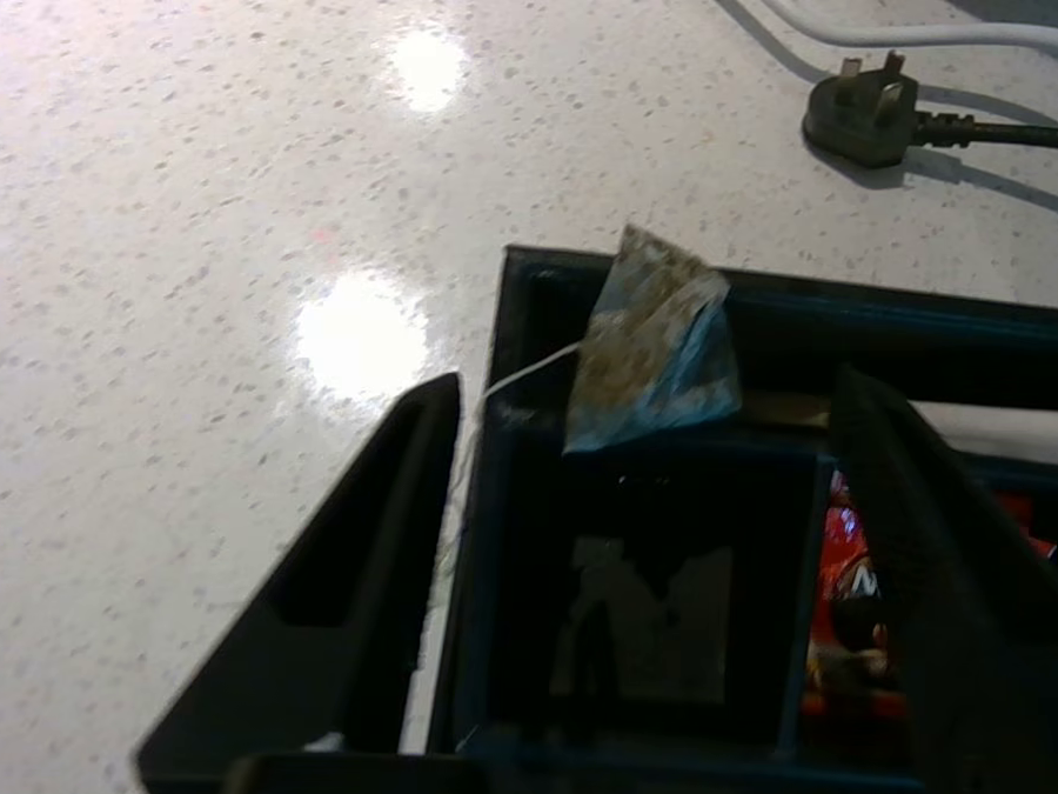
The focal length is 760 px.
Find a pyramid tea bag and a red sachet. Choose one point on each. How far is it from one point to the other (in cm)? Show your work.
Pyramid tea bag: pixel (654, 341), depth: about 15.9 cm
Red sachet: pixel (851, 587), depth: about 21.2 cm
Offset in the image plane: about 8.8 cm
Depth offset = 21.2 - 15.9 = 5.3 cm
Straight-line distance = sqrt(offset in the image plane^2 + depth offset^2) = sqrt(8.8^2 + 5.3^2) = 10.3 cm
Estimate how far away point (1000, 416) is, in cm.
19.0
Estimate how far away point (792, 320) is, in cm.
17.9
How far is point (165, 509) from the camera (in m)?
0.25
